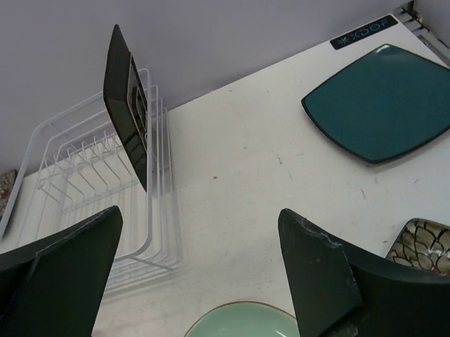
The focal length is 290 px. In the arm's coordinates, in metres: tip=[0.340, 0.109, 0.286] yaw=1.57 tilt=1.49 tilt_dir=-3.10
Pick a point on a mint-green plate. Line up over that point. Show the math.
Mint-green plate: pixel (250, 329)
Going straight down, the gripper lands at: (299, 310)
Error right in the image ≈ -0.060 m
Error up in the image ≈ -0.020 m
Image right, in the arm's axes = (cos(yaw), sin(yaw)) = (cos(1.57), sin(1.57)) = (0.001, 1.000)
Image up, in the arm's axes = (-sin(yaw), cos(yaw)) = (-1.000, 0.001)
Move = error right · image right + error up · image up = -0.060 · (0.001, 1.000) + (-0.020) · (-1.000, 0.001) = (0.020, -0.060) m
Target = tip + move = (0.340, 0.109) + (0.020, -0.060) = (0.360, 0.049) m
Length of the move = √(0.020² + (-0.060)²) = 0.063 m
Already lined up (within 0.02 m)? 0.063 ≥ 0.02, so no
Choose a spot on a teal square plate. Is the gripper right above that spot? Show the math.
Teal square plate: pixel (383, 107)
Going straight down, the gripper lands at: (299, 310)
Error right in the image ≈ 0.166 m
Error up in the image ≈ 0.261 m
Image right, in the arm's axes = (cos(yaw), sin(yaw)) = (cos(1.57), sin(1.57)) = (0.001, 1.000)
Image up, in the arm's axes = (-sin(yaw), cos(yaw)) = (-1.000, 0.001)
Move = error right · image right + error up · image up = 0.166 · (0.001, 1.000) + 0.261 · (-1.000, 0.001) = (-0.261, 0.166) m
Target = tip + move = (0.340, 0.109) + (-0.261, 0.166) = (0.079, 0.275) m
Length of the move = √((-0.261)² + 0.166²) = 0.309 m
Lined up (within 0.02 m)? 0.309 ≥ 0.02, so no
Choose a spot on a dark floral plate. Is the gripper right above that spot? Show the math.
Dark floral plate: pixel (421, 247)
Going straight down, the gripper lands at: (299, 310)
Error right in the image ≈ 0.144 m
Error up in the image ≈ 0.051 m
Image right, in the arm's axes = (cos(yaw), sin(yaw)) = (cos(1.57), sin(1.57)) = (0.001, 1.000)
Image up, in the arm's axes = (-sin(yaw), cos(yaw)) = (-1.000, 0.001)
Move = error right · image right + error up · image up = 0.144 · (0.001, 1.000) + 0.051 · (-1.000, 0.001) = (-0.051, 0.144) m
Target = tip + move = (0.340, 0.109) + (-0.051, 0.144) = (0.289, 0.253) m
Length of the move = √((-0.051)² + 0.144²) = 0.153 m
Lined up (within 0.02 m)? 0.153 ≥ 0.02, so no
